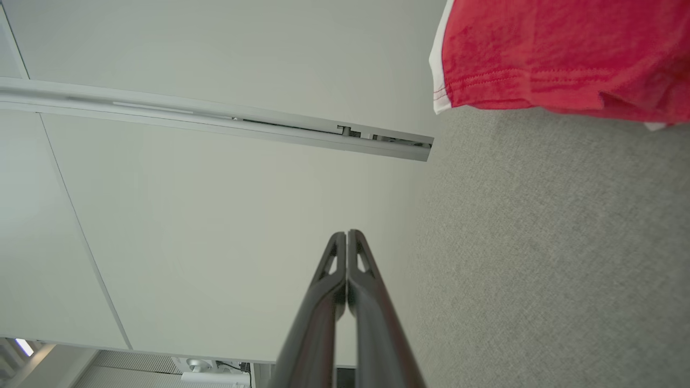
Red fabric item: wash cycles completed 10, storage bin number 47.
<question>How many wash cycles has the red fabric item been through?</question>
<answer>The red fabric item has been through 10 wash cycles.</answer>
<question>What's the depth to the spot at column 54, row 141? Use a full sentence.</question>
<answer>The spot at column 54, row 141 appears at a camera distance of 57.7 centimetres.</answer>
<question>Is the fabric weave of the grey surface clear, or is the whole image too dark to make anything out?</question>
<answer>The image is bright enough to make out the grey surface's fine texture.</answer>
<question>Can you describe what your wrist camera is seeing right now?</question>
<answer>My gripper's two dark, narrow fingers point into the view from the bottom, with their tips together. A red piece of fabric with a white edge lies on a grey, textured surface at the upper right. On the left are large pale panels with a metallic strip running between them.</answer>
